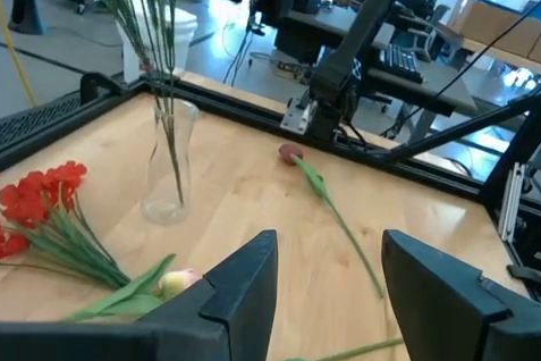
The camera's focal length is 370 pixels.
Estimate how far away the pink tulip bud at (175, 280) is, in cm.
36.0
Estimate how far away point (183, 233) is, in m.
0.45
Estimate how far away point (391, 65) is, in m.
1.16
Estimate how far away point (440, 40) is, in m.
2.37
